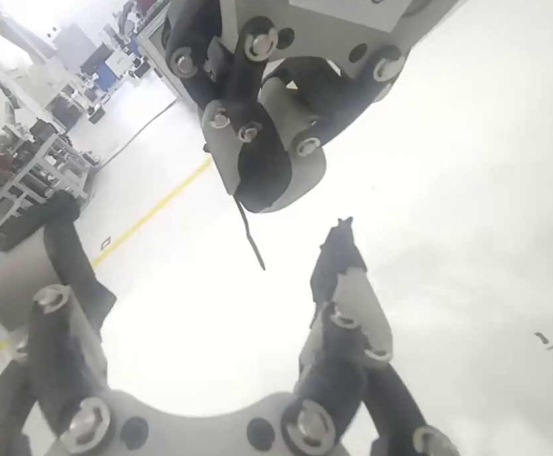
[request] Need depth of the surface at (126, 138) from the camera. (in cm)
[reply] about 413.6 centimeters
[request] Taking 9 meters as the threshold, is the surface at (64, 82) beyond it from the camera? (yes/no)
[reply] no
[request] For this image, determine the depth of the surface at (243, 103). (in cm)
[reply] about 9.9 centimeters
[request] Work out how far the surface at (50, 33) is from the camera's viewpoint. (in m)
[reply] about 4.745 meters
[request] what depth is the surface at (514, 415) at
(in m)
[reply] about 0.241 meters
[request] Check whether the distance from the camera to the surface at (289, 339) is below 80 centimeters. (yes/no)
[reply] yes
